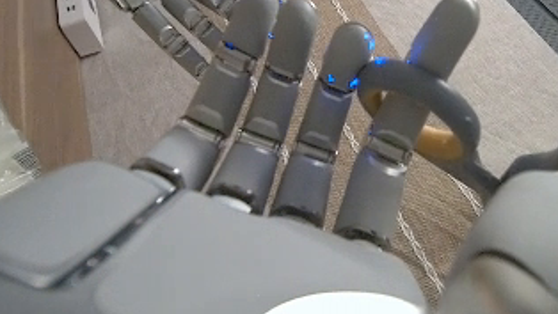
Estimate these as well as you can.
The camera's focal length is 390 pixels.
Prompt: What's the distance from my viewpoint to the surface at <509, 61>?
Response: 66.6 centimetres.

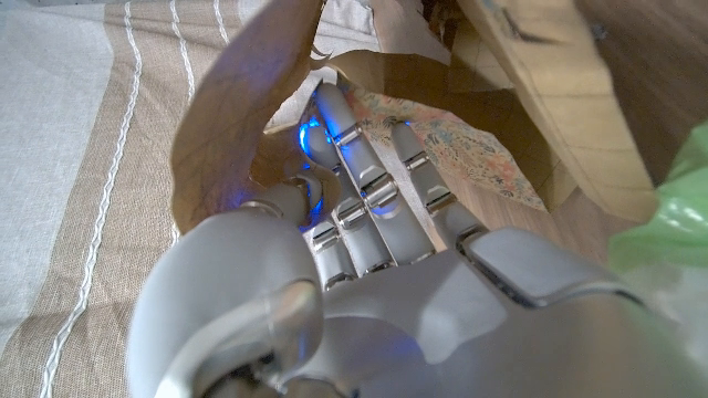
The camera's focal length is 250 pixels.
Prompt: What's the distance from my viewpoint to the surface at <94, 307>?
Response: 32.3 centimetres.

